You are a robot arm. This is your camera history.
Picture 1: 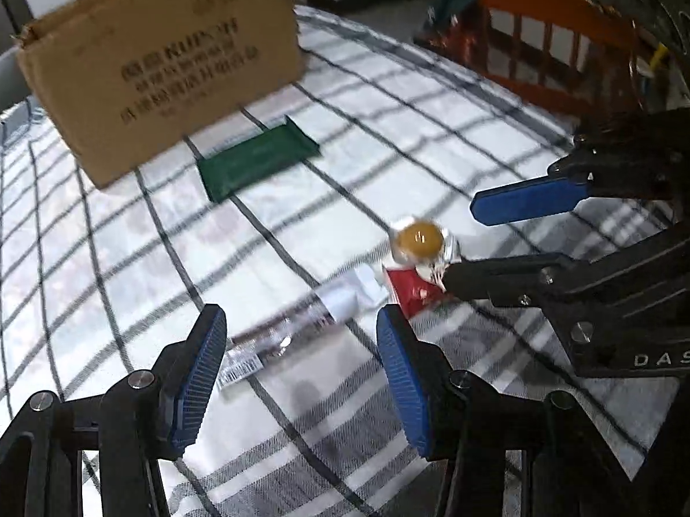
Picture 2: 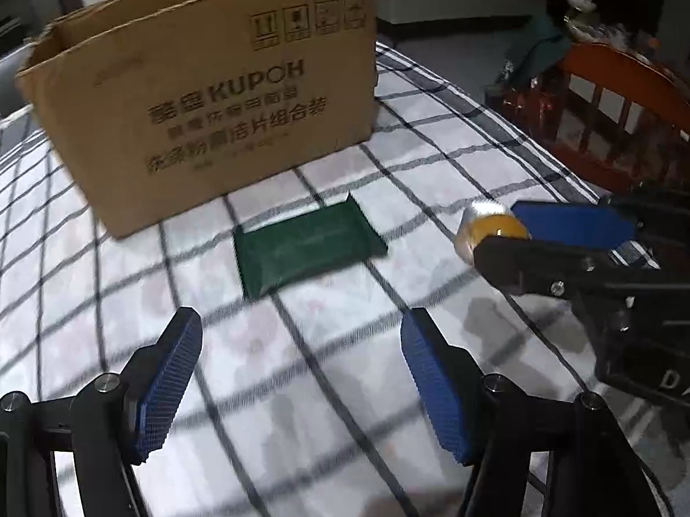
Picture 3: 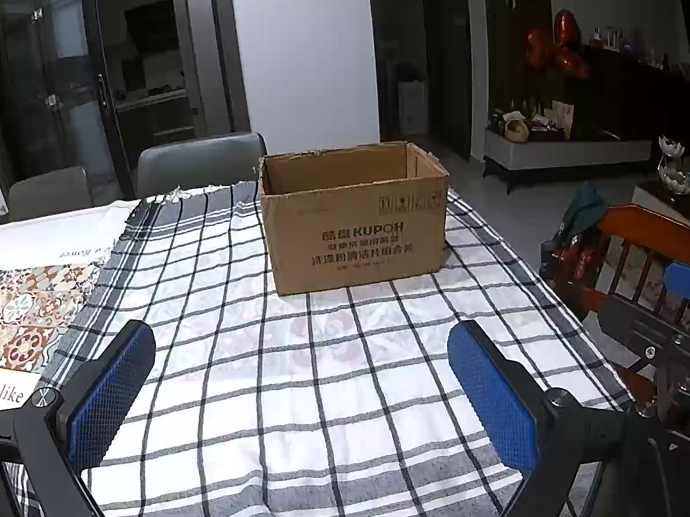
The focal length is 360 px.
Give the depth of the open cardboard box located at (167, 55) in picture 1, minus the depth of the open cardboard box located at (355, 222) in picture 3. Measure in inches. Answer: -6.4 inches.
